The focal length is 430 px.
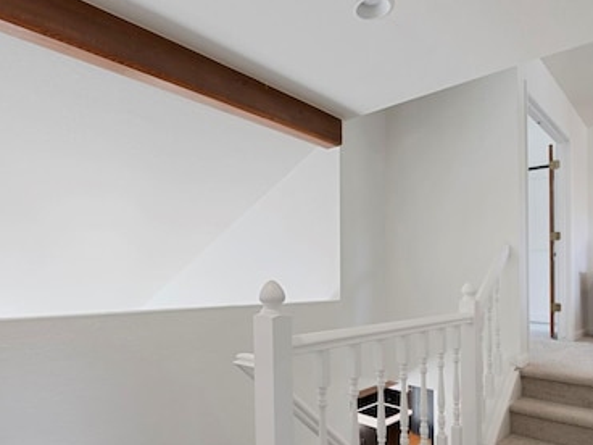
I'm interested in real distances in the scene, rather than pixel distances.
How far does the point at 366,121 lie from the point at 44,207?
241cm

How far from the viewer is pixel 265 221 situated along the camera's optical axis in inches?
134

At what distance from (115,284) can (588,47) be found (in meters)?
3.95

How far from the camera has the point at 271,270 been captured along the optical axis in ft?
11.0

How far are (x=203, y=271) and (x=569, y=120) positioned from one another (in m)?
3.62

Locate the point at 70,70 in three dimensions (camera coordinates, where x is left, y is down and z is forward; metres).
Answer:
(1.06, -0.69, 2.04)

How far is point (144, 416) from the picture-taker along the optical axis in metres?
1.91

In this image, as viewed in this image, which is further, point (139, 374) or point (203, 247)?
point (203, 247)

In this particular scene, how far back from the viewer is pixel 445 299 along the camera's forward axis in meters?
3.37

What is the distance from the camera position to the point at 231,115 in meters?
2.60

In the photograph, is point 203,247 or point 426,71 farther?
point 203,247

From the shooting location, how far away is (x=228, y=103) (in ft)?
7.53

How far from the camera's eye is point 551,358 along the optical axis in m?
2.91

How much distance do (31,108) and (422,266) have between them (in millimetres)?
2834

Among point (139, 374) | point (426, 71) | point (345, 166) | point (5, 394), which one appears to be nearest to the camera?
point (5, 394)

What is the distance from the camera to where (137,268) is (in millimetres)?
3459

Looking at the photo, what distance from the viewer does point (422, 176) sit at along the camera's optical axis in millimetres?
3559

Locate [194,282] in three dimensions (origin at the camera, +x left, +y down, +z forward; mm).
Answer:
(923, 556, 3772)

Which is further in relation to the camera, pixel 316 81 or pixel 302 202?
pixel 302 202

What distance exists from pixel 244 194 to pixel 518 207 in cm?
194

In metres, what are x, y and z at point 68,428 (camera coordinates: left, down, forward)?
(0.96, 0.86, 1.68)

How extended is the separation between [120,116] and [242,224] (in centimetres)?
141

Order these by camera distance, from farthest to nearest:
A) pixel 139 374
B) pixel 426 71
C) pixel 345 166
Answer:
pixel 345 166 → pixel 426 71 → pixel 139 374
